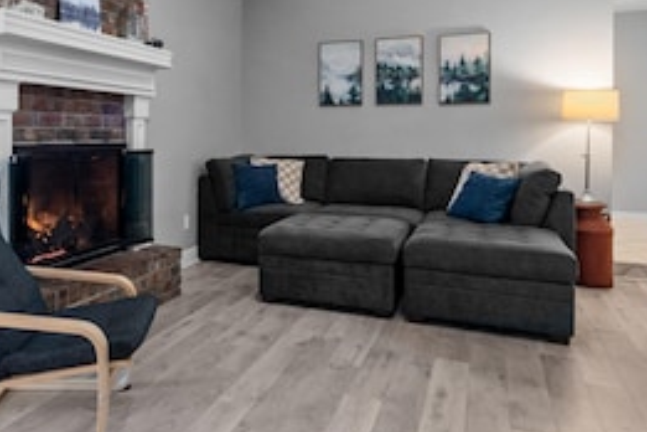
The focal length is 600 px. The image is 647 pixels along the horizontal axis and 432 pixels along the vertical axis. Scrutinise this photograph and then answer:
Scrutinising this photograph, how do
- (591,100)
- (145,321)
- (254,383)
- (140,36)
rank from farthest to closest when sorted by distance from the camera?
1. (591,100)
2. (140,36)
3. (254,383)
4. (145,321)

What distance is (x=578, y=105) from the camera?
5079 mm

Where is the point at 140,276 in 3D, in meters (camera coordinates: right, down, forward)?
(-1.17, 0.36, 3.65)

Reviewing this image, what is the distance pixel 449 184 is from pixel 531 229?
3.69 ft

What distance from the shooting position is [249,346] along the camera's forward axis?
3.28 meters

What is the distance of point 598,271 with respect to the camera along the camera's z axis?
190 inches

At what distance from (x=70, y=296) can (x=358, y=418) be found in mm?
1554

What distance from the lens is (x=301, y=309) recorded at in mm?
4010

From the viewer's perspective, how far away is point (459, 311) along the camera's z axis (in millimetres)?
3765

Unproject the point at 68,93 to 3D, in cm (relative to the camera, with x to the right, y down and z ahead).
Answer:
(-158, -75, 337)

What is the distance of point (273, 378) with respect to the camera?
291 centimetres

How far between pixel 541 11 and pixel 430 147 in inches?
58.5

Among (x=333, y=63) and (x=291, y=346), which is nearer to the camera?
(x=291, y=346)

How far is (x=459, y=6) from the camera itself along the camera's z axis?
217 inches

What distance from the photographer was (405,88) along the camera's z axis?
18.8 feet

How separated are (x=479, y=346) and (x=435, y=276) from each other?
17.5 inches

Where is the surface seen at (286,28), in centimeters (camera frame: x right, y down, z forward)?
(-42, -191, 586)

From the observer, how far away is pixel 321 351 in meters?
3.30

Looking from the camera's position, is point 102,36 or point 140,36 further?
point 140,36

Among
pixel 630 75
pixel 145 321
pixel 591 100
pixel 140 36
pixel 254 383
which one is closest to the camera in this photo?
pixel 145 321

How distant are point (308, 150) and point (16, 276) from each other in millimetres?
3920

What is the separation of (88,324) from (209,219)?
317 centimetres

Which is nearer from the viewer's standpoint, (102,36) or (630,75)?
(102,36)
